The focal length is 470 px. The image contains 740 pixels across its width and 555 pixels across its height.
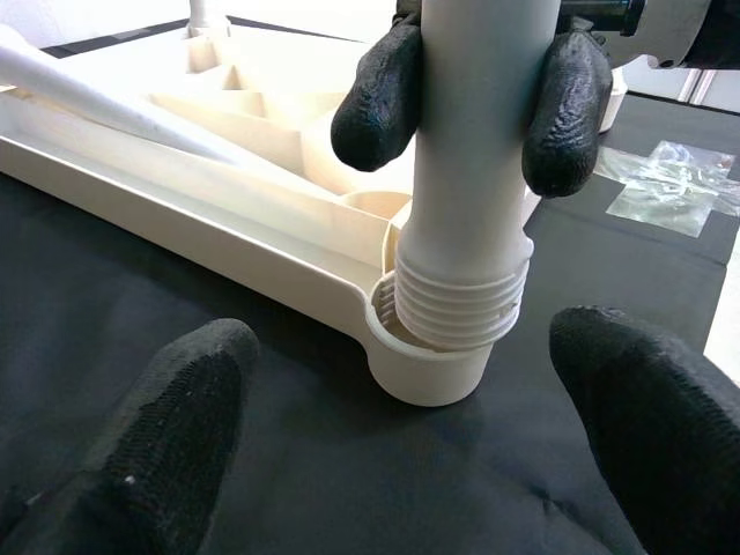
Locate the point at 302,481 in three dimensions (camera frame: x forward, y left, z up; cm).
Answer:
(18.0, 2.7, -7.9)

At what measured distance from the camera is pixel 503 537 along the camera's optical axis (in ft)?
0.536

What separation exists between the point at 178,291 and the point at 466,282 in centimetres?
17.7

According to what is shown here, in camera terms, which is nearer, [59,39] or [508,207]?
[508,207]

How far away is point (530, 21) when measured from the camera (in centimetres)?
9.7

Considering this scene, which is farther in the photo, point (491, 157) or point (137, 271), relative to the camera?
point (137, 271)

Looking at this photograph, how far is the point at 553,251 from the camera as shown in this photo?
296 mm

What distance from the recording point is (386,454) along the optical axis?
186 mm

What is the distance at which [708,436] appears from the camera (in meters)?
0.061

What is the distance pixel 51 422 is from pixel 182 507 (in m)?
0.180

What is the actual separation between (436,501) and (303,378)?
78 millimetres

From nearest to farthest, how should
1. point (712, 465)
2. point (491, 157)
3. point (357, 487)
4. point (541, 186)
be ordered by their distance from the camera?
point (712, 465) → point (541, 186) → point (491, 157) → point (357, 487)

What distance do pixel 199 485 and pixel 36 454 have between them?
0.169m

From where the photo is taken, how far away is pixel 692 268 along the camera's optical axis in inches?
11.14

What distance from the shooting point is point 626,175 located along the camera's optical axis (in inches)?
14.65

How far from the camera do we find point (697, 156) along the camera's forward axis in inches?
15.43

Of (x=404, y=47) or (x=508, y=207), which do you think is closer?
(x=404, y=47)

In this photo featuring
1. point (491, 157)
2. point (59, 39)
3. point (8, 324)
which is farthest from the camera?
point (59, 39)

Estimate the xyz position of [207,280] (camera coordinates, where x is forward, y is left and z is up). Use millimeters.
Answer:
(265, 94, -2)

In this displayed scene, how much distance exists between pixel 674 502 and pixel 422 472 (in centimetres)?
12.6

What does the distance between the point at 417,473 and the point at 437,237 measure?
0.095 metres

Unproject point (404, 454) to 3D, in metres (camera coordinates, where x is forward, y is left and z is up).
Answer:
(0.186, -0.013, -0.071)

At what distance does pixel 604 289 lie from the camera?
26.9 cm
